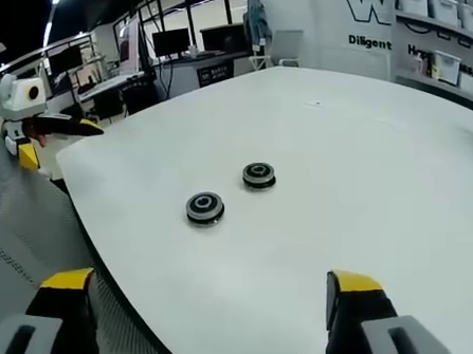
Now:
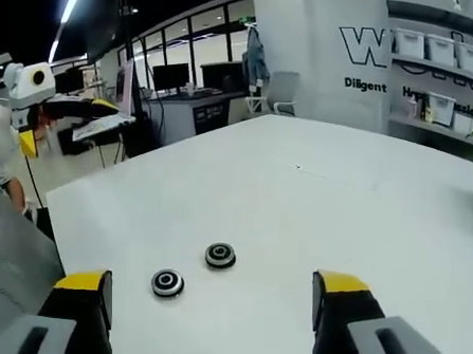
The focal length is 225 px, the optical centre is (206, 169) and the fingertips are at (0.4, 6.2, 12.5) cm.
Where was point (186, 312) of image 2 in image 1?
[226, 240]
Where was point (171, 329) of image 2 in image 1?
[210, 261]
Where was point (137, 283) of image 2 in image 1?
[169, 212]
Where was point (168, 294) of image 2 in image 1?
[207, 218]
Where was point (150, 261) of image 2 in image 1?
[181, 191]
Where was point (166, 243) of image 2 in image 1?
[195, 174]
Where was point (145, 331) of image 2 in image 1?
[184, 264]
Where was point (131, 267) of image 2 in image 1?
[160, 199]
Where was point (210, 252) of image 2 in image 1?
[247, 170]
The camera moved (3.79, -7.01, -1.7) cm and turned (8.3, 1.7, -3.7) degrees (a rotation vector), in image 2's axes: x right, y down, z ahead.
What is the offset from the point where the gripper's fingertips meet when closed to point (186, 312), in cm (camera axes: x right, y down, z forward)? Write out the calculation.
Match in image 1: (226, 240)
Lens distortion: too large to triangulate
Estimated depth ~ 23.5 cm
Right of the camera ~ -2.4 cm
Down from the camera ~ 17.6 cm
Offset = (right, down, depth) - fingertips = (-2.4, 17.6, 23.5) - (0.4, 6.2, 12.5) = (-2.8, 11.4, 11.0) cm
Between the fingers? no
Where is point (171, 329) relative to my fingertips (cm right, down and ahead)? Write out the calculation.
Match in image 1: (210, 261)
Lens distortion: too large to triangulate
Estimated depth ~ 21.2 cm
Right of the camera ~ -4.0 cm
Down from the camera ~ 18.8 cm
Offset = (right, down, depth) - fingertips = (-4.0, 18.8, 21.2) - (0.4, 6.2, 12.5) = (-4.4, 12.6, 8.7) cm
Between the fingers? no
